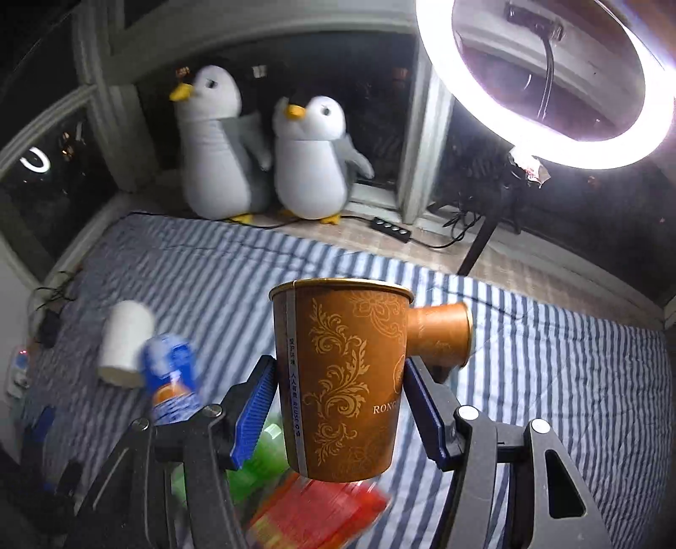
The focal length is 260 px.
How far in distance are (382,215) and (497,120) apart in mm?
263

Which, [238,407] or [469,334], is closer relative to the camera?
[238,407]

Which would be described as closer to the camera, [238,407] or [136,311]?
[238,407]

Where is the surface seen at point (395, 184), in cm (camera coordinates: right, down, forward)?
(10.0, -19.4, 42.8)

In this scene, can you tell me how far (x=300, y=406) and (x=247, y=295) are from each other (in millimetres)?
253

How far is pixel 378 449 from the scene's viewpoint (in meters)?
0.09

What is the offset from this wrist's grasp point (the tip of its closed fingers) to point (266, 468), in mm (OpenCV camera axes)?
(-59, 101, 37)

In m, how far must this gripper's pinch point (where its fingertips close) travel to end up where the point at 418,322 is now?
0.13

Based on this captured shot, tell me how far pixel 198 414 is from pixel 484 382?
0.29 m

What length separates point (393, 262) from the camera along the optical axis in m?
0.35

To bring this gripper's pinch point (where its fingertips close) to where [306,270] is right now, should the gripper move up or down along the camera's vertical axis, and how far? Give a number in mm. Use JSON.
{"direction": "up", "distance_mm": 66}

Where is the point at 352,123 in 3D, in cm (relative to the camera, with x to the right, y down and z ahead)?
(2.2, -27.3, 35.6)

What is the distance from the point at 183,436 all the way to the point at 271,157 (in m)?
0.38

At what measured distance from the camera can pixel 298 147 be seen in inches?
12.04

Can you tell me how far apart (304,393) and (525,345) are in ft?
1.04

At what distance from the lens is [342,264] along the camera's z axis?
34.6 cm

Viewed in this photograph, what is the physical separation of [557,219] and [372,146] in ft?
1.20

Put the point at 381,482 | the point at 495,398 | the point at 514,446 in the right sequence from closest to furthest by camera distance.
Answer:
the point at 514,446
the point at 381,482
the point at 495,398

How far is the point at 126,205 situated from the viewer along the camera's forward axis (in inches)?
18.83

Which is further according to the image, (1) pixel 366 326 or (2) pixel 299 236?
(2) pixel 299 236

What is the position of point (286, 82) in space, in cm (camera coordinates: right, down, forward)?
(-8.5, -34.2, 31.3)

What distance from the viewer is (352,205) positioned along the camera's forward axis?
0.44m

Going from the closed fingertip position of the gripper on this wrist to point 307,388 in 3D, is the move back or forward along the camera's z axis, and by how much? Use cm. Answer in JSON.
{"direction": "back", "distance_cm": 3.9}

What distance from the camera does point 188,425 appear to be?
65 millimetres

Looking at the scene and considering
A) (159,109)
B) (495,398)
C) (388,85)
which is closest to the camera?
(495,398)

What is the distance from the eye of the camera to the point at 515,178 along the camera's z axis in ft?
0.82

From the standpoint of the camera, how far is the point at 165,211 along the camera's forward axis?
44.0 centimetres
